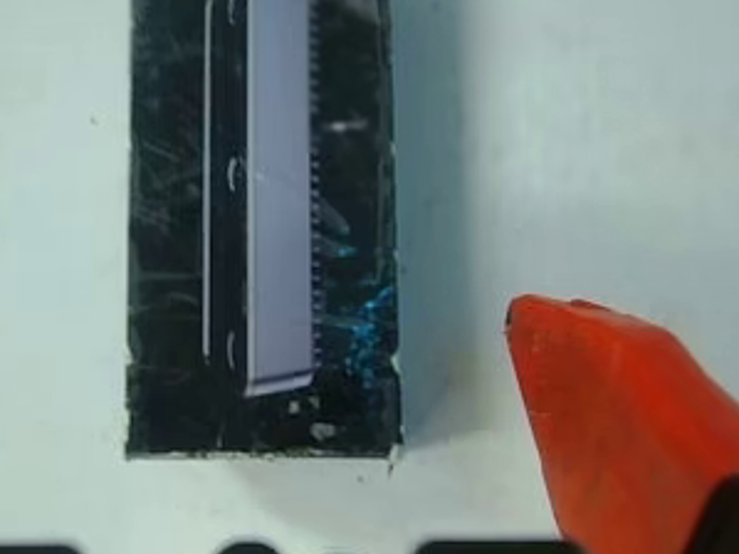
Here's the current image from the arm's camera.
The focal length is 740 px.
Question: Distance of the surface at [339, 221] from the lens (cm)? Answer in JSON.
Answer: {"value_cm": 15.7}

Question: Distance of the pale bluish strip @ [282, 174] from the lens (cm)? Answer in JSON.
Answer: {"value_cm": 16.0}

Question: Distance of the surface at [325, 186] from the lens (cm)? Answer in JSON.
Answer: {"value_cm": 15.9}

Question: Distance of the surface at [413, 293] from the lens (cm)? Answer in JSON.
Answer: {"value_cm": 17.3}

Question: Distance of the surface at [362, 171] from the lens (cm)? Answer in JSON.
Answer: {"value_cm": 16.0}

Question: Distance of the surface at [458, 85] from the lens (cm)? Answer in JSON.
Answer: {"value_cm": 18.0}

